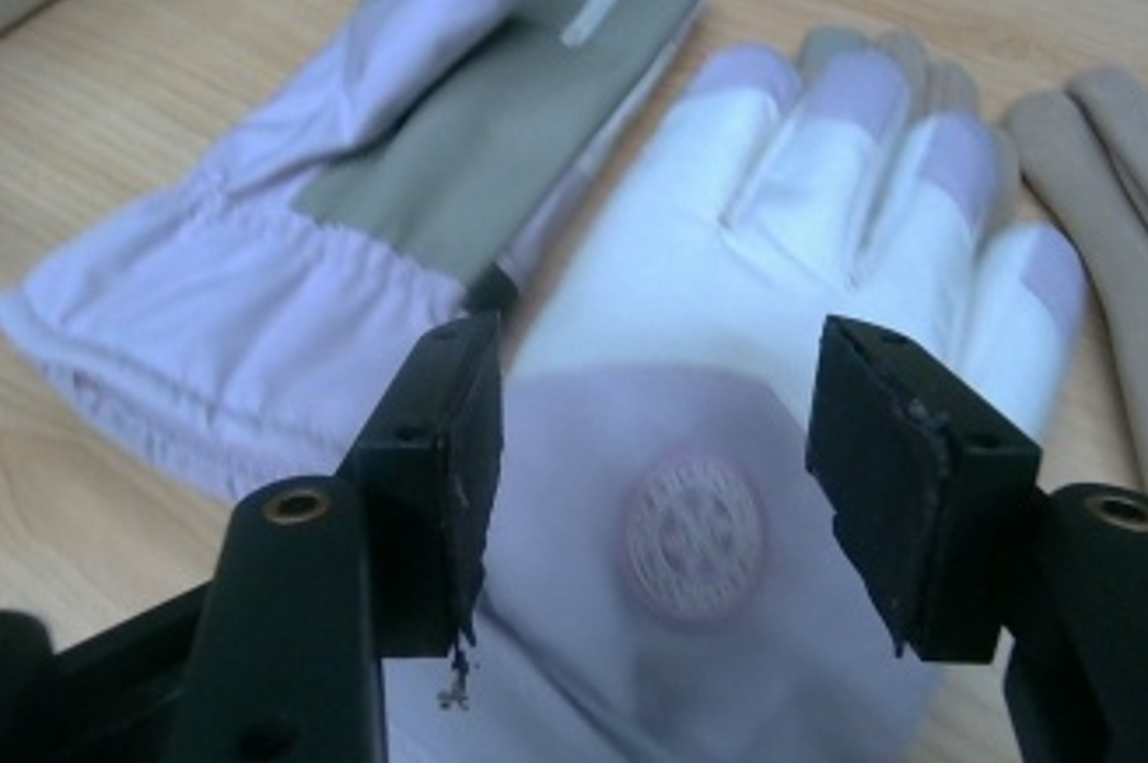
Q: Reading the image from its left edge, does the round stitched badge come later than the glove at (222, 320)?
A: Yes.
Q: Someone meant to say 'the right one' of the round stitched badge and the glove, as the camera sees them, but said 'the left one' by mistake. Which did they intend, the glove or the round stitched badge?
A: The round stitched badge.
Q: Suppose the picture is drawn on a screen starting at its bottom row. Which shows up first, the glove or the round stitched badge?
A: The round stitched badge.
